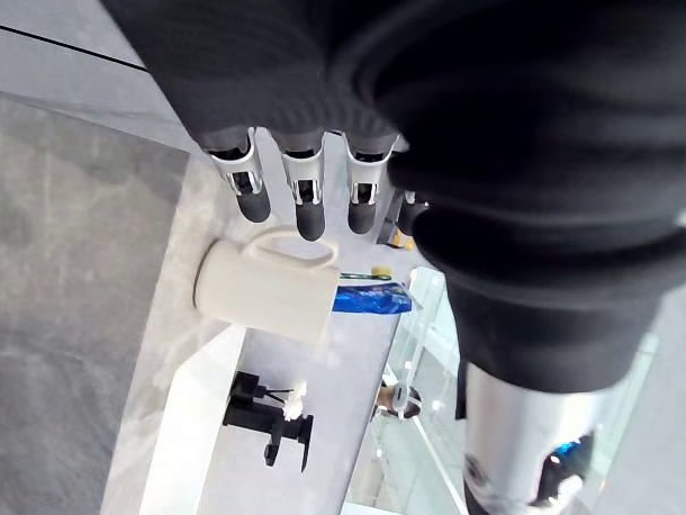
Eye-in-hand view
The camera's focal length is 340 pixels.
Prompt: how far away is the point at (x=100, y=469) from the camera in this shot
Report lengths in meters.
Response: Roughly 0.224 m from the viewpoint.

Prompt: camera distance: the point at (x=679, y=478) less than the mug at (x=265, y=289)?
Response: No.

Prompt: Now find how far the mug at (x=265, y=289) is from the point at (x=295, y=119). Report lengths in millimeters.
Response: My estimate is 207 mm.

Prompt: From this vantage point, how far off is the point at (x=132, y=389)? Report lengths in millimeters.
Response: Somewhere near 224 mm.

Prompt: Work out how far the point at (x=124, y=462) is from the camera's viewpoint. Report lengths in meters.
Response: That's 0.243 m.

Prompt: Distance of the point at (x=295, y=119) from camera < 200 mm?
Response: Yes.

